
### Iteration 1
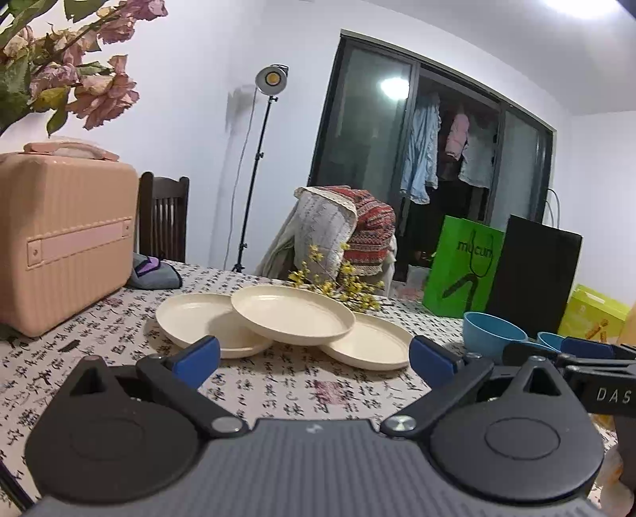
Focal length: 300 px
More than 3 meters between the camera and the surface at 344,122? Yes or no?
No.

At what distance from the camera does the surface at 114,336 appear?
0.36 meters.

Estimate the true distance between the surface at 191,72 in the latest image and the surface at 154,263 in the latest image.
0.84 meters.


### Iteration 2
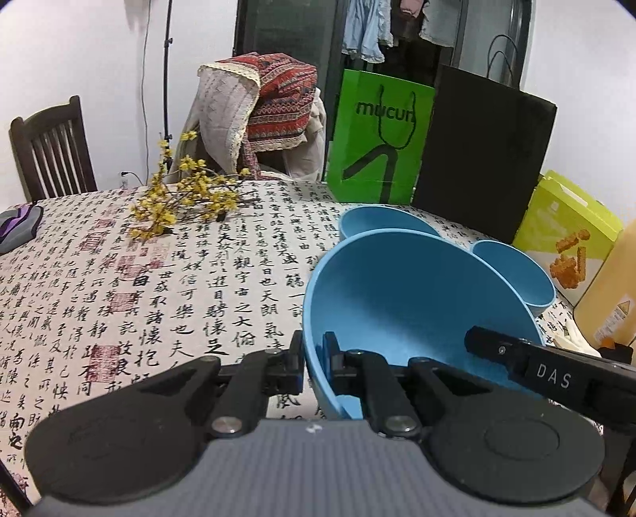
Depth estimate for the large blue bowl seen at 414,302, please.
0.21 meters.

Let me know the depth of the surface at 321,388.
0.10 meters.

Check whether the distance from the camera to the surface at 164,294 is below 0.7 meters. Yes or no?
Yes.

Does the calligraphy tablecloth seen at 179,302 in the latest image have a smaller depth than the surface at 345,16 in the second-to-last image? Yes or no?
Yes.


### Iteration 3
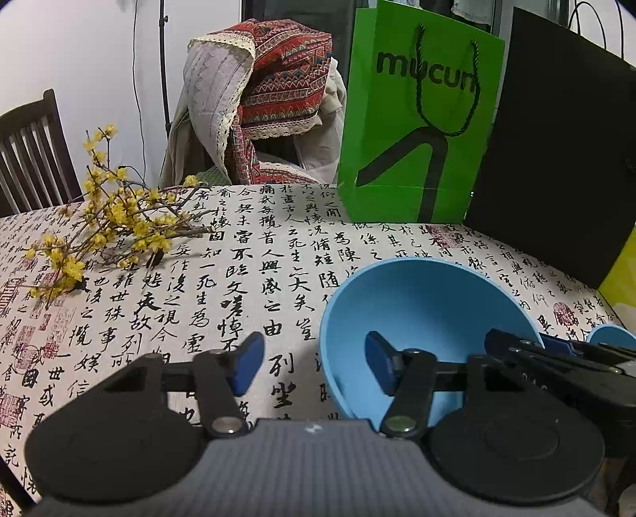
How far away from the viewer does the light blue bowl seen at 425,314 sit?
0.23 meters.

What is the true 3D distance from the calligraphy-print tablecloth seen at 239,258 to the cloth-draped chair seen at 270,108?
0.65 meters.

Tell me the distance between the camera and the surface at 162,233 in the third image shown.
0.29 meters.

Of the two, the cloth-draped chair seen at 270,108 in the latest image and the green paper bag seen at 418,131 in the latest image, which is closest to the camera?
The green paper bag.

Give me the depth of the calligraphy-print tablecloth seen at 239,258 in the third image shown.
0.32 meters.

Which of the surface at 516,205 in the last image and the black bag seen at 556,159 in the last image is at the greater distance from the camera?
The surface at 516,205 in the last image.

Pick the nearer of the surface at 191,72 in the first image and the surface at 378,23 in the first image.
The surface at 191,72 in the first image.

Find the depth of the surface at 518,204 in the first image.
2.47 meters.

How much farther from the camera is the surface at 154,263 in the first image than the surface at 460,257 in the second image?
0.47 meters.

